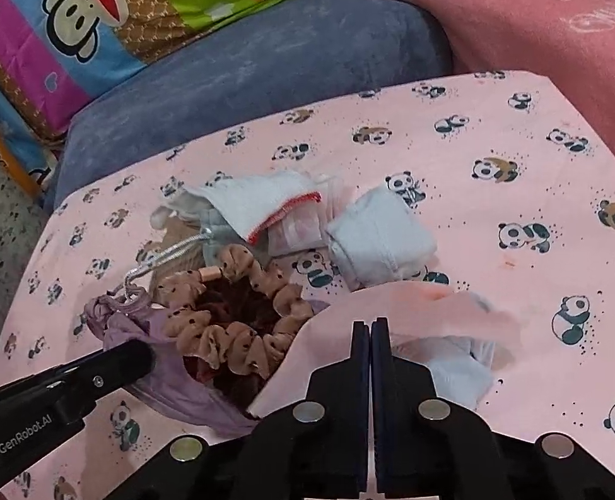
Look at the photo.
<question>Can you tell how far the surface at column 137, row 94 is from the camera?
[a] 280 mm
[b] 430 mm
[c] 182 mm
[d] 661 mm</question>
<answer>d</answer>
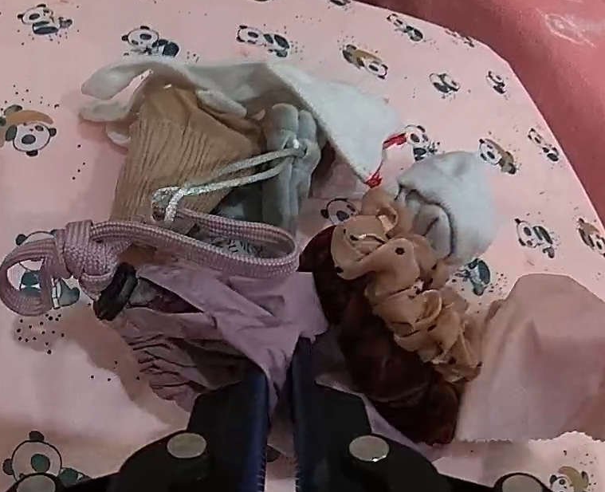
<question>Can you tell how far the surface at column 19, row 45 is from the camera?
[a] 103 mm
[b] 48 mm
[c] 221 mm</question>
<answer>c</answer>
